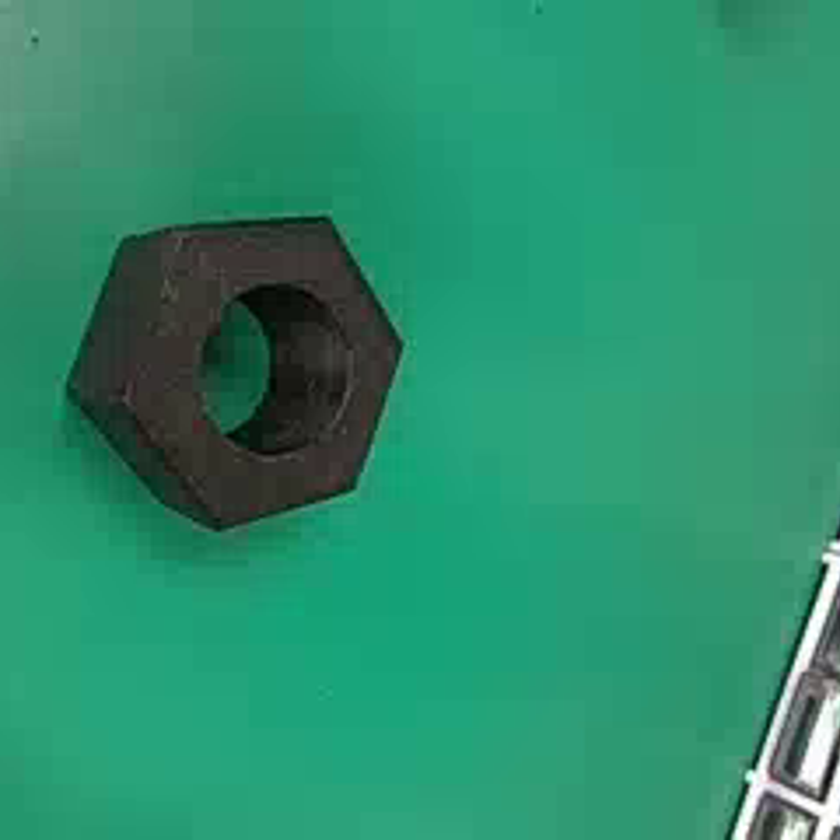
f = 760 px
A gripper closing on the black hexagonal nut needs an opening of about 98 millimetres.
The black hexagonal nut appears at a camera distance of 216 millimetres.
